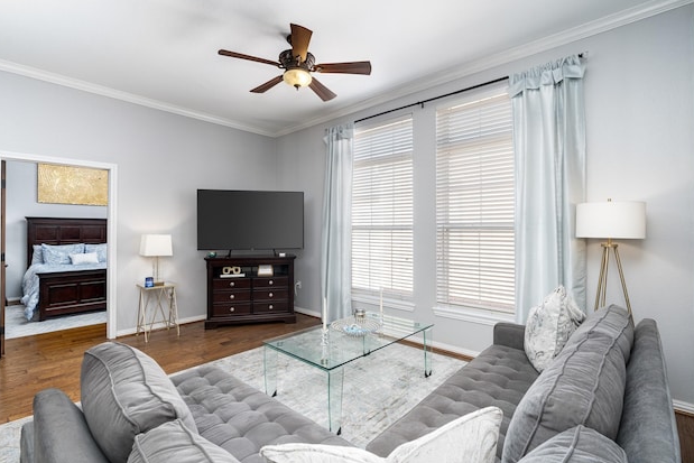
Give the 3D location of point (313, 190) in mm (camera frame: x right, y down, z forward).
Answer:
(-510, -630, 4991)

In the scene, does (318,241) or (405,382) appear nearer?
(405,382)

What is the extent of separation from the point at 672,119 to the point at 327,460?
10.4ft

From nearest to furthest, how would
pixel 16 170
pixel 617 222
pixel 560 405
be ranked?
1. pixel 560 405
2. pixel 617 222
3. pixel 16 170

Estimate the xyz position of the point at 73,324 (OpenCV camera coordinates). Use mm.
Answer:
(-3758, 1279, 4527)

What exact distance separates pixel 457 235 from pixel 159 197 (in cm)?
377

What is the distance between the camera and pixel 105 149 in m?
3.89

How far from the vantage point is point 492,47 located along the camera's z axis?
3002 millimetres

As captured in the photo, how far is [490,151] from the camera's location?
322cm

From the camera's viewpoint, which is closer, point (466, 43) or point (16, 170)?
point (466, 43)

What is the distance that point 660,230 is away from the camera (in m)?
2.38

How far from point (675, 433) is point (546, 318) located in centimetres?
118

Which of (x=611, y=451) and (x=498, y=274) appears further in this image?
(x=498, y=274)

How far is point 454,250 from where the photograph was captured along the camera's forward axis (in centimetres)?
346

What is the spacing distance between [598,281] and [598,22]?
2.05 meters

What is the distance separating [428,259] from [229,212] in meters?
2.74

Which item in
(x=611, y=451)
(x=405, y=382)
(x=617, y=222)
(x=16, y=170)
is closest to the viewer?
(x=611, y=451)

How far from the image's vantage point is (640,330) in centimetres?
166

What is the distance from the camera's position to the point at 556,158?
2.74 metres

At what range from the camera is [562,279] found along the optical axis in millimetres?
2701

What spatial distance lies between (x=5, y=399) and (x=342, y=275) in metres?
3.22

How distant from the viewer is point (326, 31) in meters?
2.74

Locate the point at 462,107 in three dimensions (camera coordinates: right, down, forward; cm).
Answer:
(120, -129, 341)
